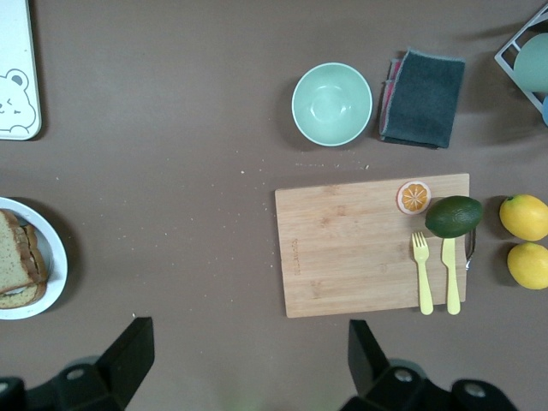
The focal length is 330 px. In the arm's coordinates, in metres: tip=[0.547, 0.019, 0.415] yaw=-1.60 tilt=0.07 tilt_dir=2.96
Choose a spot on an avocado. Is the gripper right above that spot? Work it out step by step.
Avocado: at (453, 217)
Going straight down, the gripper lands at: (269, 197)
Offset right in the picture ~ 0.283 m
Offset up in the picture ~ -0.023 m
Picture right, in the arm's axes = (cos(yaw), sin(yaw)) = (cos(-1.60), sin(-1.60)) = (-0.029, -1.000)
Picture up, in the arm's axes = (-sin(yaw), cos(yaw)) = (1.000, -0.029)
Move = offset right * picture right + offset up * picture up = 0.283 * (-0.029, -1.000) + (-0.023) * (1.000, -0.029) = (-0.031, -0.282) m
Target = tip + move = (0.547, 0.019) + (-0.031, -0.282) = (0.516, -0.263) m
Distance to move = sqrt((-0.031)**2 + (-0.282)**2) = 0.284 m
Lined up (within 0.02 m)? 0.284 >= 0.02, so no
